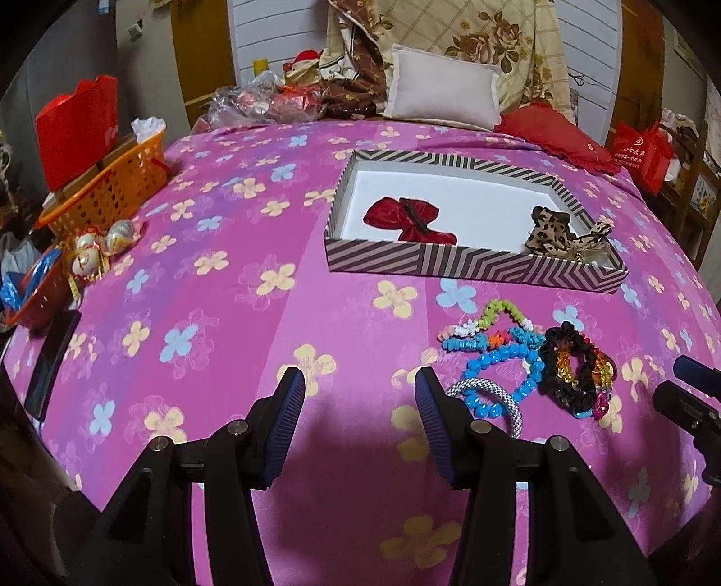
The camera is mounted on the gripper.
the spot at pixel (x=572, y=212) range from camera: 29.0 centimeters.
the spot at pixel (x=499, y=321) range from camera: 20.1 centimeters.
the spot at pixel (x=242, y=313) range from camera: 21.5 centimeters.
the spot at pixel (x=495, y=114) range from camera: 69.0 centimeters.
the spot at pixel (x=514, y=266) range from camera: 21.0 centimeters.
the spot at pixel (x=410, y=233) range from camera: 24.7 centimeters.
